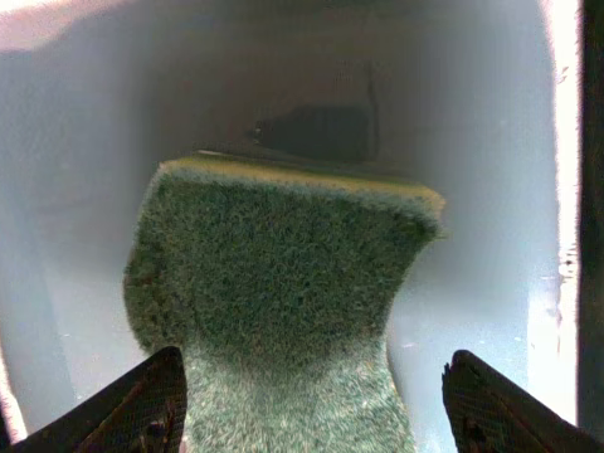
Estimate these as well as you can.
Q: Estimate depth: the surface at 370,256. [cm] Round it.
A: ~9 cm
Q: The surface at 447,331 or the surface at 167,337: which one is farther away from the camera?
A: the surface at 447,331
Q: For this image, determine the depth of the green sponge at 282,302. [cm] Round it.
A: ~9 cm
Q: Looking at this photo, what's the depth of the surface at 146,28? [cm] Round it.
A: ~10 cm
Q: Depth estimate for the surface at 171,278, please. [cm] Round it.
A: ~9 cm
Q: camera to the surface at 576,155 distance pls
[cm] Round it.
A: ~10 cm
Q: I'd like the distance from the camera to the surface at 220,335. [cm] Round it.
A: ~9 cm
